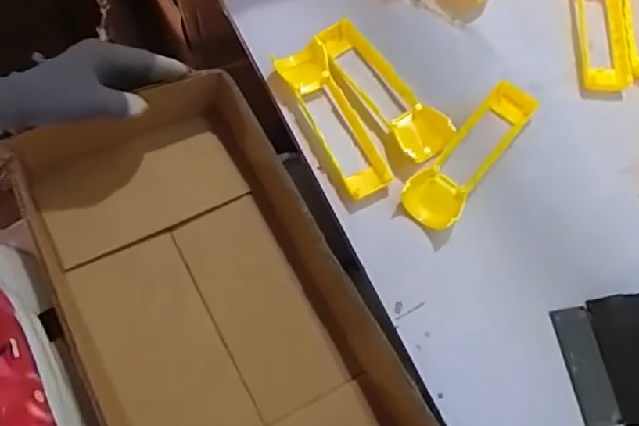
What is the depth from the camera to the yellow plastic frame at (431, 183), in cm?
49.3
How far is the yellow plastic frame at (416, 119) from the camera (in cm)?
51.9
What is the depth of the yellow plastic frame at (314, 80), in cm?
50.8
